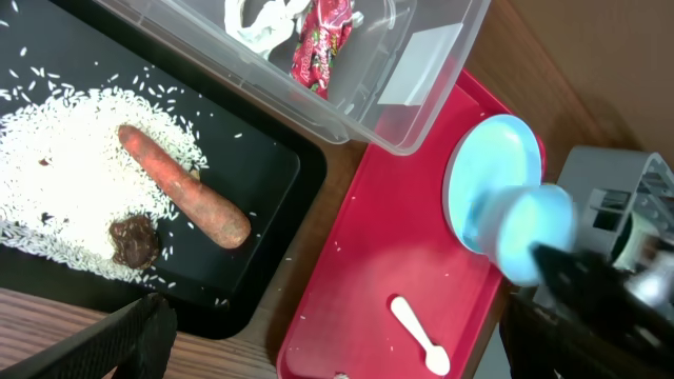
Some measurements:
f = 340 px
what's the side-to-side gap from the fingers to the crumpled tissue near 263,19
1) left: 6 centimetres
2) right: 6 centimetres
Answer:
1)
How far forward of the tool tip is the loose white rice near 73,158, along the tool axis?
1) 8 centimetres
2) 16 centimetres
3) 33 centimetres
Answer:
2)
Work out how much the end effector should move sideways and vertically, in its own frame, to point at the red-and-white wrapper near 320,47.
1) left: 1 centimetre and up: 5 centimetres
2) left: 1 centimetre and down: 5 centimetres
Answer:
1)
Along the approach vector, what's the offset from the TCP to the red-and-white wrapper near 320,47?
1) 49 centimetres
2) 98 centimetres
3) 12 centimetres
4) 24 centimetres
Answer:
4)
